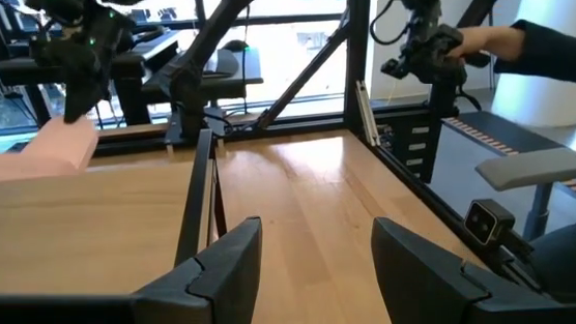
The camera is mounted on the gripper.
* **depth at the surface at (57,7):** 52 cm
* **the surface at (49,178) or the surface at (136,61) farther away:** The surface at (136,61)
* **estimated 3D distance, the surface at (57,7) to the surface at (556,41):** 80 cm
* **distance from camera to the surface at (63,216):** 27 cm
